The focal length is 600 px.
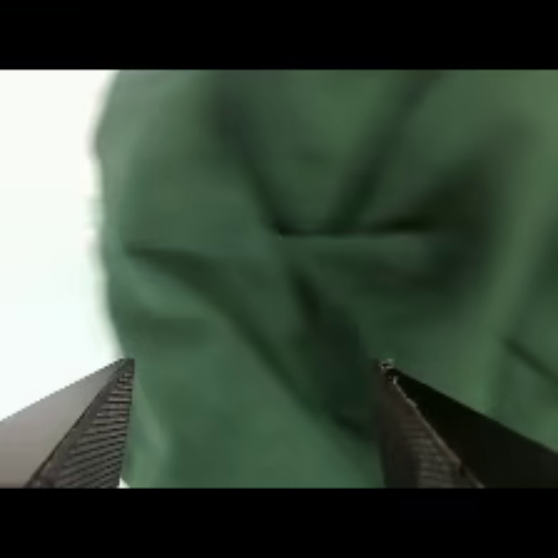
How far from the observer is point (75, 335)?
0.850 ft

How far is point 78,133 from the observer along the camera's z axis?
0.253 metres

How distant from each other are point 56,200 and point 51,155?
0.062 ft

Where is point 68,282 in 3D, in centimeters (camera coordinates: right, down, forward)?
(-8.2, -0.3, 25.7)

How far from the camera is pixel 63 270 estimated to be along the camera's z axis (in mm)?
257

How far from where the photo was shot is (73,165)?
0.254 m

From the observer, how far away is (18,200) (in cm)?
25.4

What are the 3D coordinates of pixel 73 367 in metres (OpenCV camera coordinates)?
(-0.081, 0.034, 0.260)

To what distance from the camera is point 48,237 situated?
0.839ft

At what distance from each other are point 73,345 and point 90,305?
19mm

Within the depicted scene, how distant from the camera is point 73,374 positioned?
260mm

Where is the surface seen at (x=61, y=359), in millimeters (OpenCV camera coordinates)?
(-86, 31, 260)

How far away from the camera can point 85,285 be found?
258mm

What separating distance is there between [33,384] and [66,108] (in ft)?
0.392

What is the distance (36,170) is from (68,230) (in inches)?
1.12

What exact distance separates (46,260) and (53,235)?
1.1 cm

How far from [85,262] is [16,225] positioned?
0.033 meters

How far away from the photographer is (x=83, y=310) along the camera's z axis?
0.258 m
